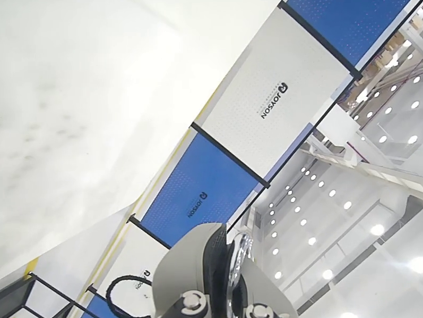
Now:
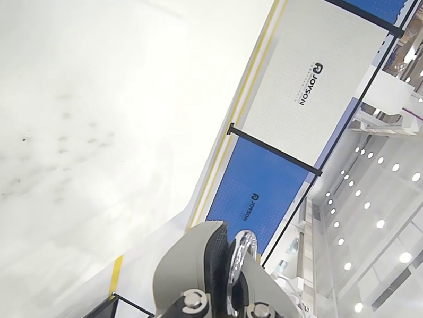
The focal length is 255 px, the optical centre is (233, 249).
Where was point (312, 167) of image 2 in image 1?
[262, 178]
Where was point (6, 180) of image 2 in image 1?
out of view
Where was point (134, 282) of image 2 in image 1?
[57, 263]
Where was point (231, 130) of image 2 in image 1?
[192, 124]
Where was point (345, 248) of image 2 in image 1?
[278, 258]
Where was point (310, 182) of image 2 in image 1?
[258, 192]
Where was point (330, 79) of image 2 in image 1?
[292, 101]
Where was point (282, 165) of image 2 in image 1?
[235, 170]
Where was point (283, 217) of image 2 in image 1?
[228, 220]
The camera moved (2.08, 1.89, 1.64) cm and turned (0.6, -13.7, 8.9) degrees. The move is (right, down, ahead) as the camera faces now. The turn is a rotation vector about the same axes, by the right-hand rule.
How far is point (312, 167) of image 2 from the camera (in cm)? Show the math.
In image 1: (262, 178)
Lens distortion: small
Without the rotation = (262, 178) rotated by (-0.6, 13.7, -8.9) degrees = (314, 169)
Disparity in x = 314 − 312 = 2 px, too small to triangulate
Estimated depth ≈ 265.4 cm
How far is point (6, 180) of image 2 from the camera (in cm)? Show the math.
In image 1: out of view, so can't triangulate
Estimated depth ≈ 16.2 cm
